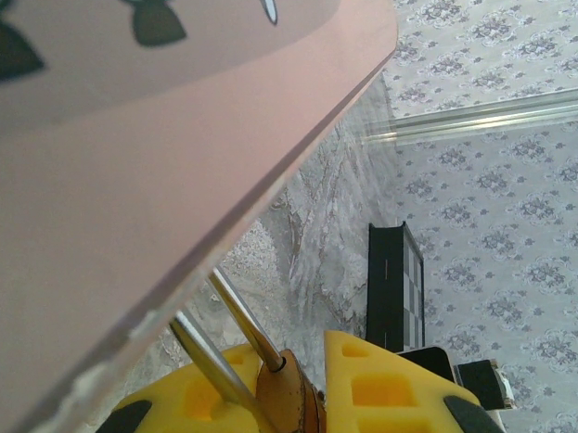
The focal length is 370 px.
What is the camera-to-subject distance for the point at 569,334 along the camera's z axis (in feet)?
1.777

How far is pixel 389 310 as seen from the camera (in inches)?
15.60

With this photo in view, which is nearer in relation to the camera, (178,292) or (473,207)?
(178,292)

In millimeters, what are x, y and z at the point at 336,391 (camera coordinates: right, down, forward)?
(8, 31, 63)

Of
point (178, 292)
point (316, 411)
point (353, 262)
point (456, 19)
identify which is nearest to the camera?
point (178, 292)

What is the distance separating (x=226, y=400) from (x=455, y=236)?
2.221 ft

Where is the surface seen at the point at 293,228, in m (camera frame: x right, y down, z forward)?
(0.003, 0.008, 0.249)

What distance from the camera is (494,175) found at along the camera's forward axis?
66.5cm

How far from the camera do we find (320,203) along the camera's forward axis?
0.981 feet

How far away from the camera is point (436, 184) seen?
0.707 metres

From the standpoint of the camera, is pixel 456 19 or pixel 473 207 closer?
pixel 456 19

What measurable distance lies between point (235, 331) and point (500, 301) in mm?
568

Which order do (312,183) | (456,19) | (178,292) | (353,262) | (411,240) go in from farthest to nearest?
(456,19) > (411,240) > (353,262) > (312,183) > (178,292)

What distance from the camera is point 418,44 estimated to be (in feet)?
1.854

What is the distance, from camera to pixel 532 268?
1.940 ft

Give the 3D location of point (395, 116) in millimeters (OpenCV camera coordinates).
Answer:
(220, -207, 748)

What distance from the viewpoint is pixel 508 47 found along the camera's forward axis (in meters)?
0.555

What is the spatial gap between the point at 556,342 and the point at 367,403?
63.8 cm

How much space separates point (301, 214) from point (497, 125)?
0.599 m

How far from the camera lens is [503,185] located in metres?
0.653

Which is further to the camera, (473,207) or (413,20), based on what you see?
(473,207)

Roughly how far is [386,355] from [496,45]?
63.9cm

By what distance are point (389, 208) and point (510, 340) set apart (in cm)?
28.8
